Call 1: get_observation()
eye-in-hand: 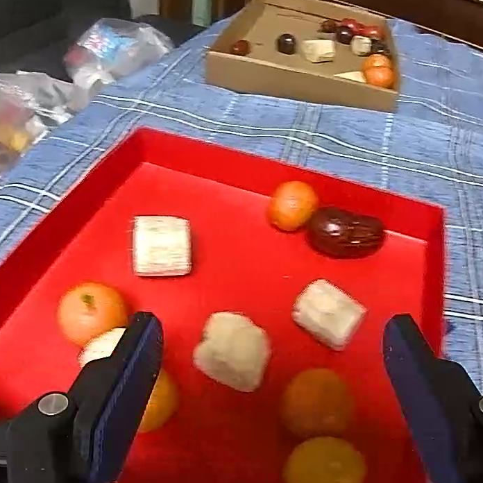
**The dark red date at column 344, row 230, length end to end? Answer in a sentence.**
I make the dark red date at column 344, row 230 about 0.050 m.

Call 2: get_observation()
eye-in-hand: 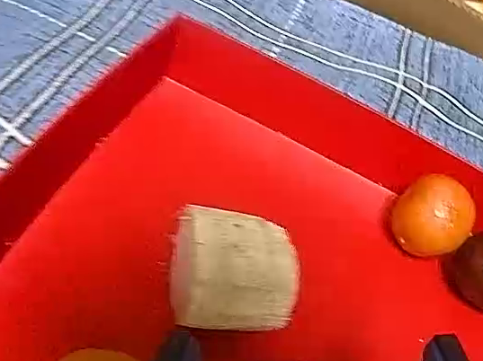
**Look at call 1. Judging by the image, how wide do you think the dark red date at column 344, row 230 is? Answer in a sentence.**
I'd estimate 0.030 m.

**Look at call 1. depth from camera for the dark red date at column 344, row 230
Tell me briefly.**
0.258 m, roughly.

